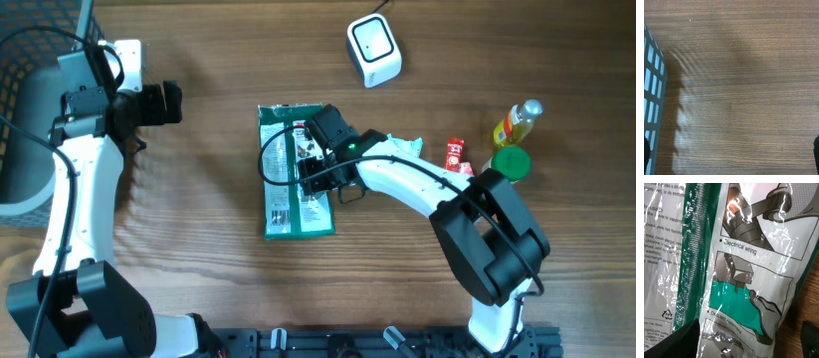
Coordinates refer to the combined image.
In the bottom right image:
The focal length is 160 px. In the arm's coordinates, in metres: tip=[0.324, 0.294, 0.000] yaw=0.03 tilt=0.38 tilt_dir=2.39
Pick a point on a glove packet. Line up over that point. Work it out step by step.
Glove packet: pixel (756, 256)
Spot straight below the gripper: (749, 328)
Error right in the image ≈ 0.006 m
Error up in the image ≈ 0.044 m
Image right, in the arm's axes = (cos(yaw), sin(yaw)) = (cos(0.03), sin(0.03)) = (1.000, 0.030)
Image up, in the arm's axes = (-sin(yaw), cos(yaw)) = (-0.030, 1.000)
Move = error right × image right + error up × image up = 0.006 × (1.000, 0.030) + 0.044 × (-0.030, 1.000) = (0.005, 0.044) m
Target = tip + move = (0.324, 0.294) + (0.005, 0.044) = (0.329, 0.338) m
Length of the move = √(0.005² + 0.044²) = 0.044 m
Lined up before moving (within 0.02 m)? 0.044 ≥ 0.02, so no
